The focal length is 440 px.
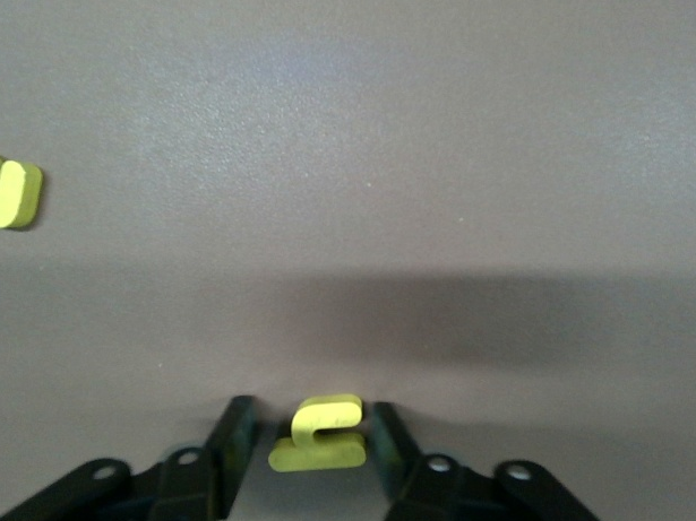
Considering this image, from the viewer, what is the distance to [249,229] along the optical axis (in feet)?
0.49

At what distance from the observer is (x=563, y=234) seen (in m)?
0.14

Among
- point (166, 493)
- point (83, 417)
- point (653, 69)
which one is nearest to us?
point (166, 493)

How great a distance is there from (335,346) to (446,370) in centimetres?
3.9

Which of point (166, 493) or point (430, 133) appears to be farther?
point (430, 133)

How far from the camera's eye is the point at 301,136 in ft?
0.48

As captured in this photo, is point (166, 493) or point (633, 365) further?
point (633, 365)

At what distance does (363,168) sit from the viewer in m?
0.14

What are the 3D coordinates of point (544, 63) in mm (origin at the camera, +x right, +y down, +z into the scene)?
(62, -62, 139)

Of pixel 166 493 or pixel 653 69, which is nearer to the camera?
pixel 166 493

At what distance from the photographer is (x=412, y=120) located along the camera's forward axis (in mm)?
143

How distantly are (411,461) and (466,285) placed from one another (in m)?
0.06

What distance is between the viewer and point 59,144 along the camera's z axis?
0.15 meters

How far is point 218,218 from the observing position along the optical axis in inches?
5.89

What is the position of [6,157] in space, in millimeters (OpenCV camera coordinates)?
(-120, -36, 152)

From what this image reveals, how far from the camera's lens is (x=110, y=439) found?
15.9cm

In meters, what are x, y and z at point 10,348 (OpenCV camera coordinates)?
(-0.124, 0.032, 0.158)

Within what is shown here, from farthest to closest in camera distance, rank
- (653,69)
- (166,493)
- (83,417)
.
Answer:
(83,417) > (653,69) > (166,493)

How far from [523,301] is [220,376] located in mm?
108

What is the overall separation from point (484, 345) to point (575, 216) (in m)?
0.05

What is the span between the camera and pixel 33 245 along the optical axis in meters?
0.15

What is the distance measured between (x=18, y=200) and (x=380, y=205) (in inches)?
4.81
